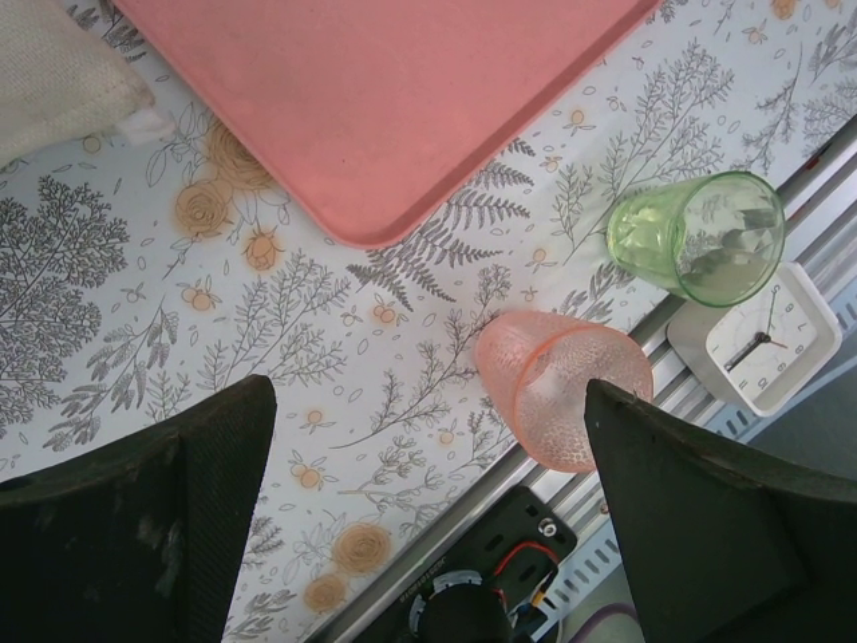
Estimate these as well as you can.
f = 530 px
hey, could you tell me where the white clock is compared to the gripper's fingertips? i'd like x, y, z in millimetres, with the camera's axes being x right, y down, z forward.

(228, 1, 210)

